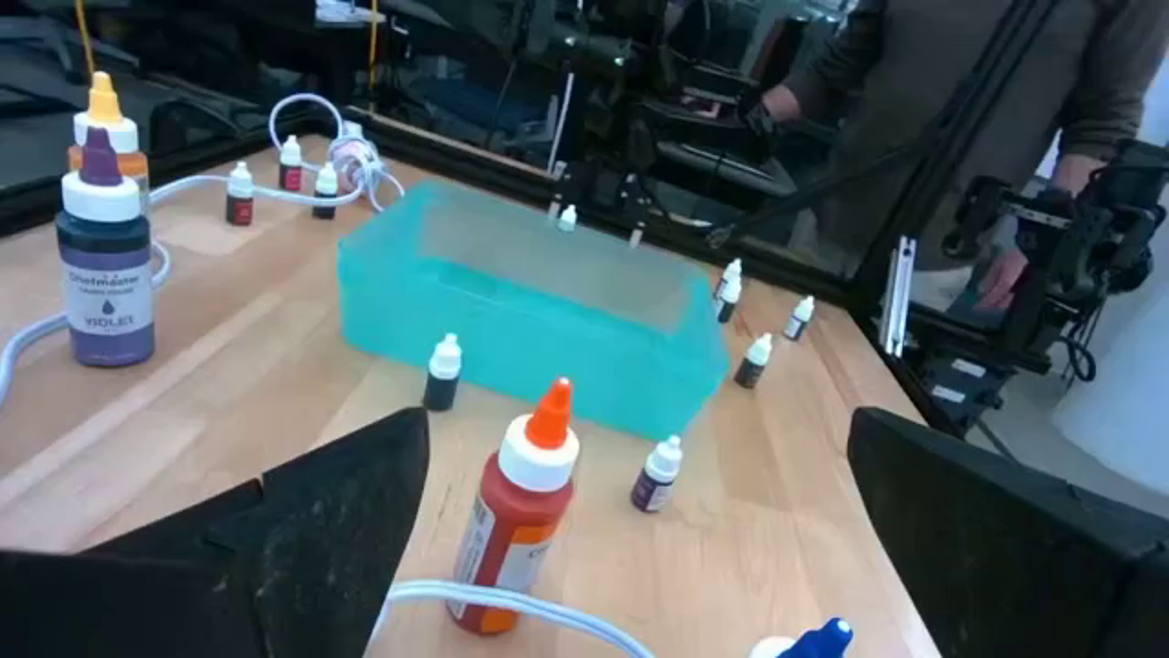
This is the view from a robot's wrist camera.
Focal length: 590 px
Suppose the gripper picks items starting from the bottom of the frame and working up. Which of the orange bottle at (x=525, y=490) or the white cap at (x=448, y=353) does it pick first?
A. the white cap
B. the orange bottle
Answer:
B
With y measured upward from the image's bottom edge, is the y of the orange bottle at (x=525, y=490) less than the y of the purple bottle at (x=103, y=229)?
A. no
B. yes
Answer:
B
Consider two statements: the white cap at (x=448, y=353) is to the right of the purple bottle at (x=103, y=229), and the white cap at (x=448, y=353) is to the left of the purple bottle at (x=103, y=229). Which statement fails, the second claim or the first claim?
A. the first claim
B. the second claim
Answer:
B
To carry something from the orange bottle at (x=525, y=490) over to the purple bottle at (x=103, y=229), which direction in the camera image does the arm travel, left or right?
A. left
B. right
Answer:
A
